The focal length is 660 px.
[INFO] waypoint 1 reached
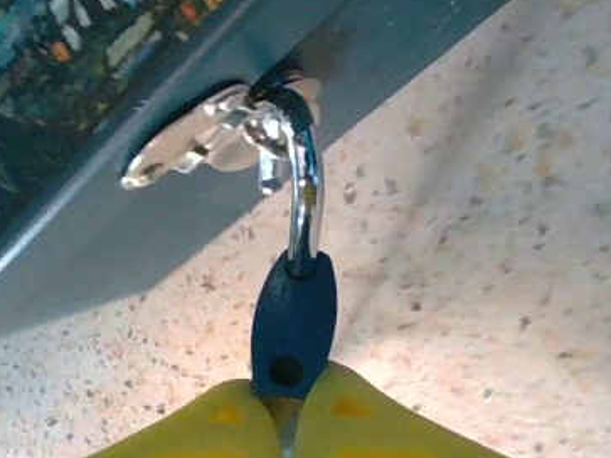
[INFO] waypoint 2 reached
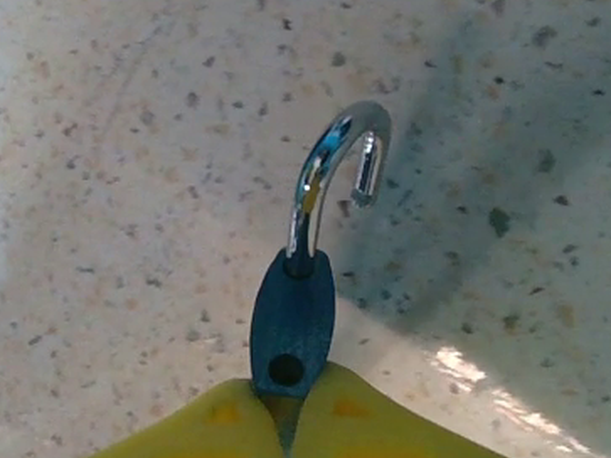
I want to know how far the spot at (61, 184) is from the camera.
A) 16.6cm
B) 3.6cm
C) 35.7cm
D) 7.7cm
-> A) 16.6cm
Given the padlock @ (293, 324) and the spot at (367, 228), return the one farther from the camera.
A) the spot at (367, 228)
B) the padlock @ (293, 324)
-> A) the spot at (367, 228)
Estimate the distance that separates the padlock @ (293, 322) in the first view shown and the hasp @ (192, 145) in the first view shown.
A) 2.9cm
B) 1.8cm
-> A) 2.9cm
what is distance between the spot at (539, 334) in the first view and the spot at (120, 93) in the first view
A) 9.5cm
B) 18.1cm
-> A) 9.5cm
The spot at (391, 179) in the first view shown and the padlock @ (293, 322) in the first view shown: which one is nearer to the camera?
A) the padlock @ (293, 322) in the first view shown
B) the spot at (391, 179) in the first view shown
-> A) the padlock @ (293, 322) in the first view shown
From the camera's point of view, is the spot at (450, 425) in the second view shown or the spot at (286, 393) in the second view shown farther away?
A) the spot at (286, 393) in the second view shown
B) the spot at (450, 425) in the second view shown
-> B) the spot at (450, 425) in the second view shown
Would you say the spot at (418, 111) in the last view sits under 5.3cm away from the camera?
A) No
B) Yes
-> A) No
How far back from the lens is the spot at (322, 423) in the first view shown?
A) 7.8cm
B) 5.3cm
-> A) 7.8cm
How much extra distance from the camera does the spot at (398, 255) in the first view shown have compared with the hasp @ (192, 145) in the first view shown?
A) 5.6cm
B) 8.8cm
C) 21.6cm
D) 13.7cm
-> A) 5.6cm
